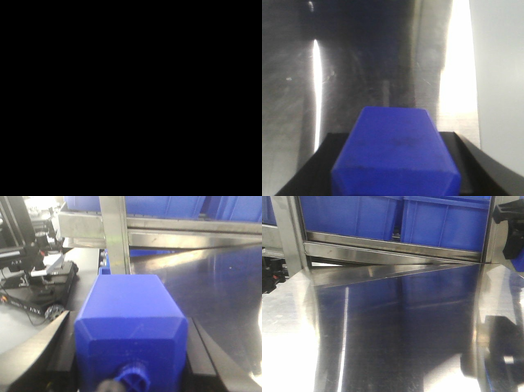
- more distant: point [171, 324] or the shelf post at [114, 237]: the shelf post at [114, 237]
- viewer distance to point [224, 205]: 63.6 centimetres
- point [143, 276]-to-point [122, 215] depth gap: 39.2 centimetres
